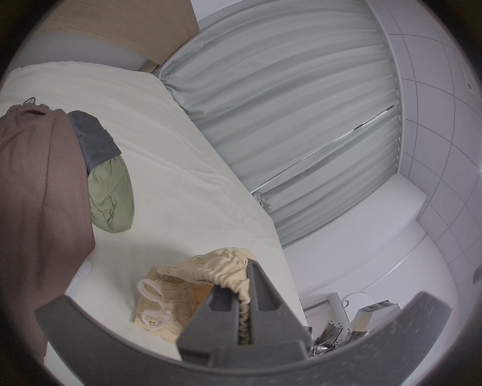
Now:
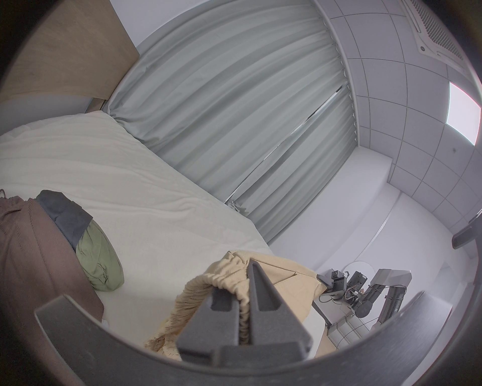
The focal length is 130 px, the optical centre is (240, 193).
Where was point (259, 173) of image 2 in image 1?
[293, 172]
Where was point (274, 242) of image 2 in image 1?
[287, 247]
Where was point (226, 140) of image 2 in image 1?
[269, 130]
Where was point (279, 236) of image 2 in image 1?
[294, 243]
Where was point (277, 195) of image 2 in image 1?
[304, 201]
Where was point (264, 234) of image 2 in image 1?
[281, 236]
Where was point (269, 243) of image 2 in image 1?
[283, 247]
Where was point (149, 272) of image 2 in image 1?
[162, 228]
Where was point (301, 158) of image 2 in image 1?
[339, 168]
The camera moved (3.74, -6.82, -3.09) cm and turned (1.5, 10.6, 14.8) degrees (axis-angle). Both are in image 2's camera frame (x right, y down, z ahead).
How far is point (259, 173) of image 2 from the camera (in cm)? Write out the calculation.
Same point in image 1: (293, 172)
Lens distortion: small
Without the rotation = (293, 172) rotated by (-1.5, -10.6, -14.8) degrees = (261, 167)
Parallax in y = 167 - 173 = -6 px, too small to triangulate
Estimated depth ≈ 143.9 cm
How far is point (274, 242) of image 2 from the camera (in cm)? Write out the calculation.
Same point in image 1: (287, 247)
Lens distortion: small
Without the rotation = (287, 247) rotated by (-1.5, -10.6, -14.8) degrees = (274, 238)
Parallax in y = 238 - 242 = -4 px, too small to triangulate
Estimated depth ≈ 225.0 cm
